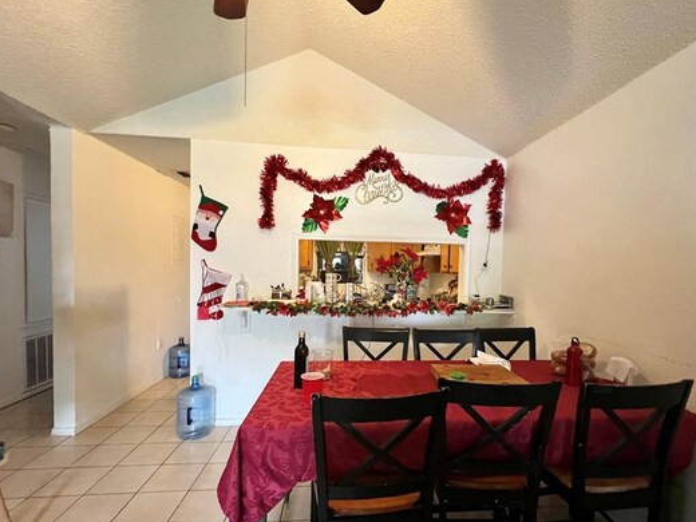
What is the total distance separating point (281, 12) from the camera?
2.65 meters

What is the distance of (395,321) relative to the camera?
3.29m

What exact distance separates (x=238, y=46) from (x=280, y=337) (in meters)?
2.31

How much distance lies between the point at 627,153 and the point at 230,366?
129 inches

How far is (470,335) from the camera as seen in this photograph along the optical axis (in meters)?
2.38

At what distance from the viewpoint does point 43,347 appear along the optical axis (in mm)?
4010

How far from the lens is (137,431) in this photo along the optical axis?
312 cm

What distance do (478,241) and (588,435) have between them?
218 cm

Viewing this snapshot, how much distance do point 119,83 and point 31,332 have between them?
9.05 feet

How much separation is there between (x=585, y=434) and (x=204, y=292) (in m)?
2.91

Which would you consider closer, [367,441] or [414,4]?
[367,441]

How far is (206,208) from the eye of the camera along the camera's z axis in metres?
3.22

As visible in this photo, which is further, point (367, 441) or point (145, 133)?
point (145, 133)

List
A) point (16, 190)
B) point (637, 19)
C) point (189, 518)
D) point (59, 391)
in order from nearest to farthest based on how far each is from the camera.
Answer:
point (637, 19)
point (189, 518)
point (59, 391)
point (16, 190)

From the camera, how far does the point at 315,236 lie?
3.26 metres

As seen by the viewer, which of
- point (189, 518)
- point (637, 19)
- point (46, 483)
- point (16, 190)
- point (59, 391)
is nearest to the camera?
point (637, 19)

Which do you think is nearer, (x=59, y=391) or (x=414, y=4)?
(x=414, y=4)

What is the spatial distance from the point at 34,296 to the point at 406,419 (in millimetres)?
4271

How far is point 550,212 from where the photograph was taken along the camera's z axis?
260cm

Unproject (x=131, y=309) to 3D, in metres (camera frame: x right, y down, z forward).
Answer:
(-2.21, 0.52, 3.89)

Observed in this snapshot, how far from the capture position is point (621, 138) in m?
1.97

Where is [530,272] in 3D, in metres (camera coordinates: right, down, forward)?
(1.51, 0.10, 2.85)

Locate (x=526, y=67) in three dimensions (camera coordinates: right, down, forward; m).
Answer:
(1.10, -1.17, 2.18)
